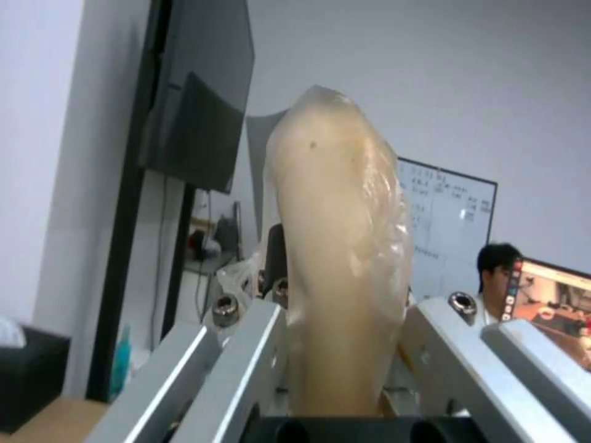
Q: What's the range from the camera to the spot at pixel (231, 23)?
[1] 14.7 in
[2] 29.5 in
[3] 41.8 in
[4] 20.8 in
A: 3
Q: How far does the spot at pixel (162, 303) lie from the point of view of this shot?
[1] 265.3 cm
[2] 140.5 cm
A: 2
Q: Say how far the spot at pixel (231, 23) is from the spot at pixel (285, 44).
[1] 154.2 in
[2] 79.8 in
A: 2
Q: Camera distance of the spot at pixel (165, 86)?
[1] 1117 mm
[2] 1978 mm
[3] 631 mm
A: 3
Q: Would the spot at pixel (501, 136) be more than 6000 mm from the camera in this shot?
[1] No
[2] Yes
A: 1
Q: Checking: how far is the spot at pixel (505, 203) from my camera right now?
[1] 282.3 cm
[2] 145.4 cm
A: 1
